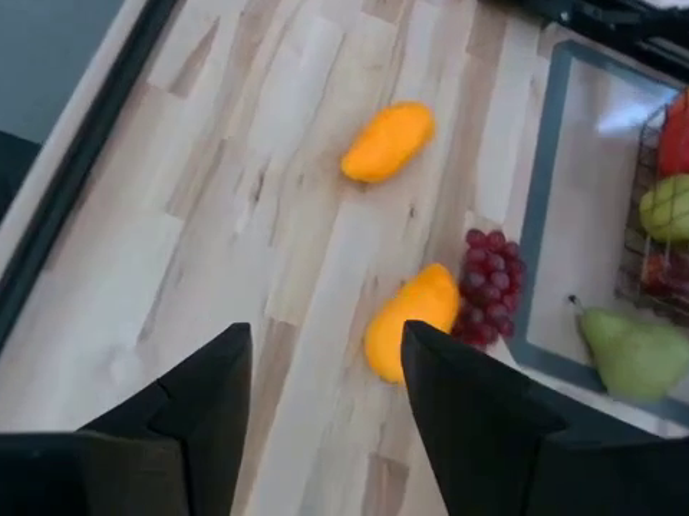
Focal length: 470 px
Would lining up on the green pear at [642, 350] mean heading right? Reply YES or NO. YES
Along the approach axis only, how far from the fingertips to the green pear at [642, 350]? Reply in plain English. In the gripper's forward direction, the gap from the tips to the green pear at [642, 350] measures 26.8 cm.
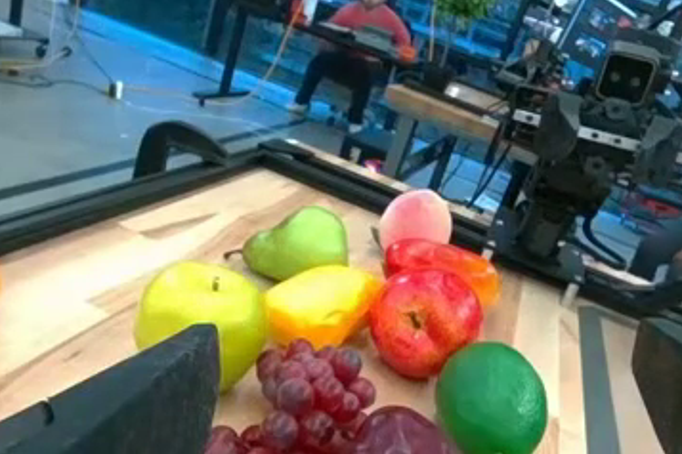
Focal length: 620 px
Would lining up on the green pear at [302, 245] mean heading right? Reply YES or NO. NO
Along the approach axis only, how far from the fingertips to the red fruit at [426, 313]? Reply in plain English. In the gripper's forward direction, the gap from the tips to the red fruit at [426, 313] measures 29.5 cm.
